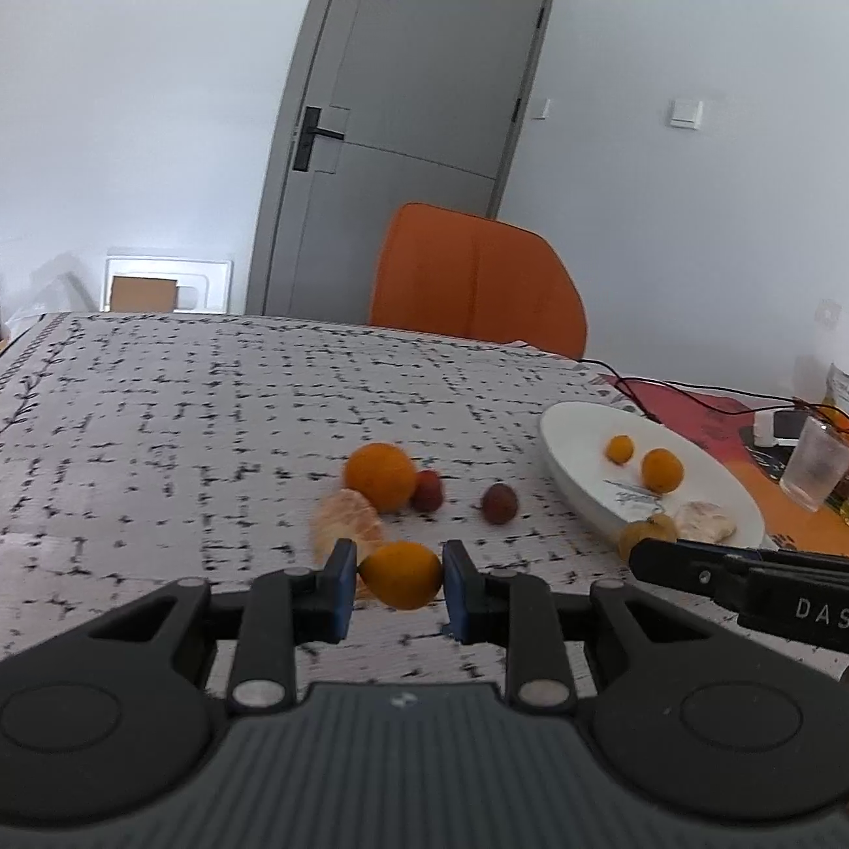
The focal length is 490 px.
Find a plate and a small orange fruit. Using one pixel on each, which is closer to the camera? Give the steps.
Plate: pixel (611, 482), depth ≈ 37.3 cm
Small orange fruit: pixel (401, 573), depth ≈ 13.2 cm
Comparison: 13.2 < 37.3
Answer: small orange fruit
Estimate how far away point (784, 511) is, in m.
0.44
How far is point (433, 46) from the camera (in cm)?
133.1
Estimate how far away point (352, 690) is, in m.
0.06
